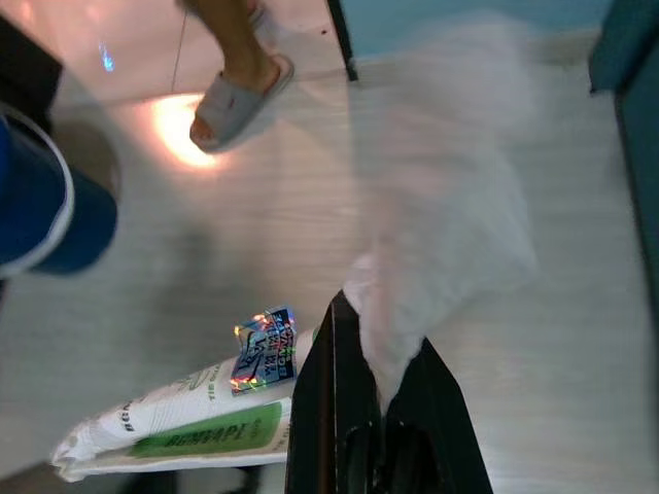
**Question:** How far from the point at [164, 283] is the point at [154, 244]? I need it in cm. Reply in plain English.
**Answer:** From the point at [154, 244] to the point at [164, 283] it is 9.8 centimetres.

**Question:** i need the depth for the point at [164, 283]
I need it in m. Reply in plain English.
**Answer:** From where the picture was taken, the point at [164, 283] is about 0.872 metres away.

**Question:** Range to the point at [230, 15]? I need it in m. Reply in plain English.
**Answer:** The z-distance from the camera to the point at [230, 15] is 0.844 metres.

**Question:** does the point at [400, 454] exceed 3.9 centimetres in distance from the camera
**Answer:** yes

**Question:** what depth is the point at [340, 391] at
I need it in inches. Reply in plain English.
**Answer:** The camera sees the point at [340, 391] at a depth of 2.8 inches.

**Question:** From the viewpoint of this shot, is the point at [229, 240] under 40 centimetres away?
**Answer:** no

